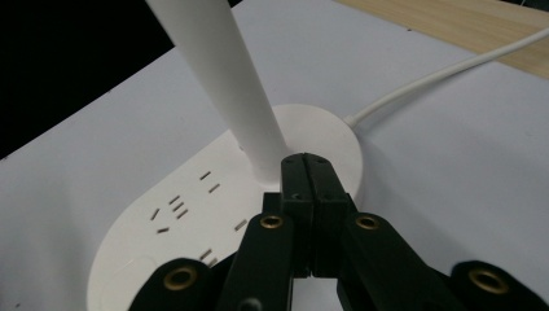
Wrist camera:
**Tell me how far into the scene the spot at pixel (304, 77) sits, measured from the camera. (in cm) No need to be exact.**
Somewhere near 25 centimeters.

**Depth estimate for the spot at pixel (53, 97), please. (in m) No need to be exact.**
Approximately 0.33 meters.

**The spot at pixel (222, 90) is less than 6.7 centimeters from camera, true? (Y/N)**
N

